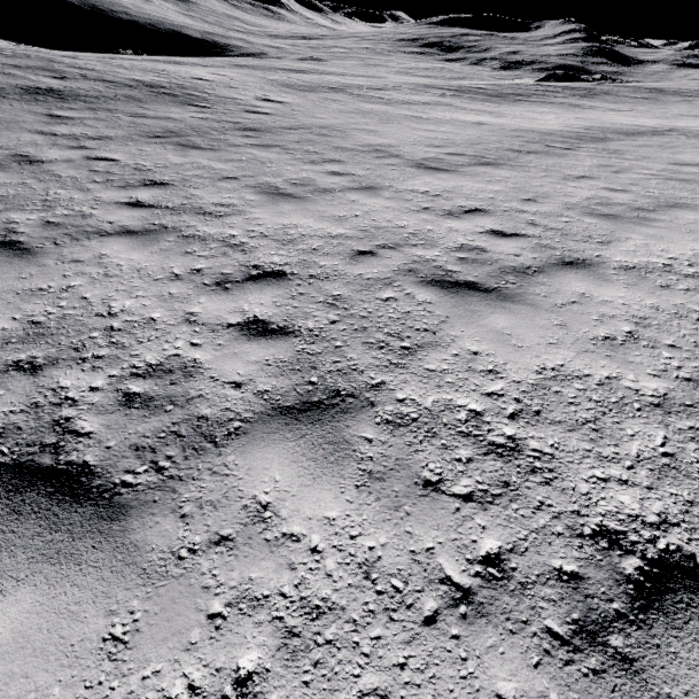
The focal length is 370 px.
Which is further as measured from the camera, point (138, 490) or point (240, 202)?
point (240, 202)

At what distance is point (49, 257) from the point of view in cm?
446

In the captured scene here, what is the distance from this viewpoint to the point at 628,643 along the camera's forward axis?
5.63ft

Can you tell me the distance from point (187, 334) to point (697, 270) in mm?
6137

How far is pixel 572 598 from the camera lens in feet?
6.08

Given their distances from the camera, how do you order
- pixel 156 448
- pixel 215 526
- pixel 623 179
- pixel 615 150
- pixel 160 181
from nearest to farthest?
pixel 215 526
pixel 156 448
pixel 160 181
pixel 623 179
pixel 615 150

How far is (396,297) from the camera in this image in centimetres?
410

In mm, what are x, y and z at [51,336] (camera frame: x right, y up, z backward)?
(-2733, 116, -3320)

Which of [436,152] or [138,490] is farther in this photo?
[436,152]

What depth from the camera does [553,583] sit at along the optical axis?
1.90m

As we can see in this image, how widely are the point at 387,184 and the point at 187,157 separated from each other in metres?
4.57

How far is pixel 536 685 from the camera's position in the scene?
1602mm

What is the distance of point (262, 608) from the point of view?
5.91ft

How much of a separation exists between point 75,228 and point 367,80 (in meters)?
28.3

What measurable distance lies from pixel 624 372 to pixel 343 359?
7.90 feet

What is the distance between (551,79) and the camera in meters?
60.8

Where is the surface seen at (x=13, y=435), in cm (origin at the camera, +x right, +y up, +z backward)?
(-232, -59, -251)

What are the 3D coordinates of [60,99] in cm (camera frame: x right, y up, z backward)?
(-968, 837, -1205)

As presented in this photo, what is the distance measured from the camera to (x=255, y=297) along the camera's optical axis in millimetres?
3987

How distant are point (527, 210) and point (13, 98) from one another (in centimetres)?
1574

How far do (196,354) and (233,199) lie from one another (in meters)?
4.21

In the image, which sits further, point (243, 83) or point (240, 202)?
point (243, 83)

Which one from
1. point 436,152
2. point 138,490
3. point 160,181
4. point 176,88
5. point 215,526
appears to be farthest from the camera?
point 176,88
